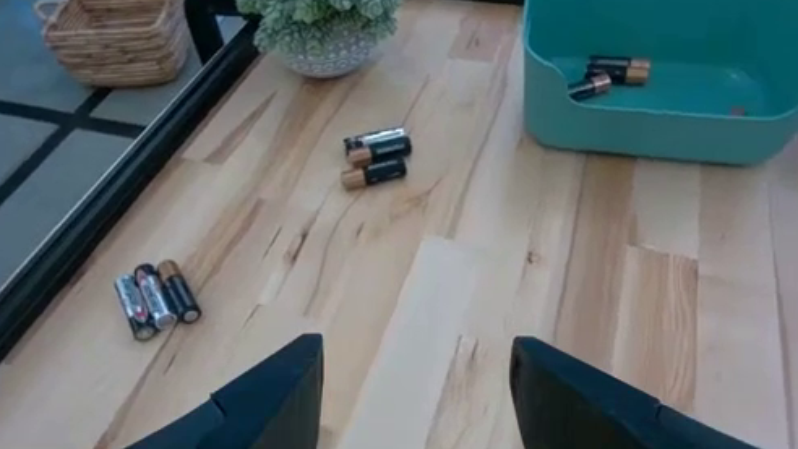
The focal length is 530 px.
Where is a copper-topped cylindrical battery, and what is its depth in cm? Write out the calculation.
Location: (385, 171)
Endpoints: (341, 182), (405, 165)
Apparent span = √((405 - 341)² + (182 - 165)²) = 66 px
Actual span ≈ 5.0 cm
Depth = focal length · actual span / apparent span = 530 · 5.0 / 66 = 40.2 cm
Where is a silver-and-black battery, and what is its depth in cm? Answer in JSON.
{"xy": [135, 310], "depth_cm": 33.1}
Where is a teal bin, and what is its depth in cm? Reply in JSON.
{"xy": [722, 29], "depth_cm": 41.9}
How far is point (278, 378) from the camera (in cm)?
8.3
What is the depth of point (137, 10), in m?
1.969
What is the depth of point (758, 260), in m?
0.330
